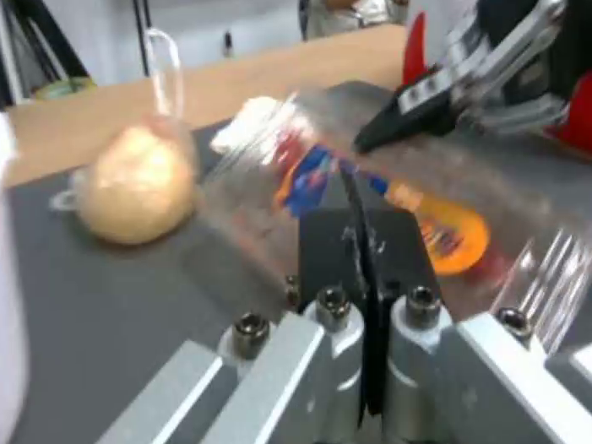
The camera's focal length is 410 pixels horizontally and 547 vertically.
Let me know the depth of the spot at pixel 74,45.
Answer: 250.0 cm
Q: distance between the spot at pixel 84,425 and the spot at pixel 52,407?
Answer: 2.2 cm
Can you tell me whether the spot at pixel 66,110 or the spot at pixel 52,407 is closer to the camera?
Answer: The spot at pixel 52,407
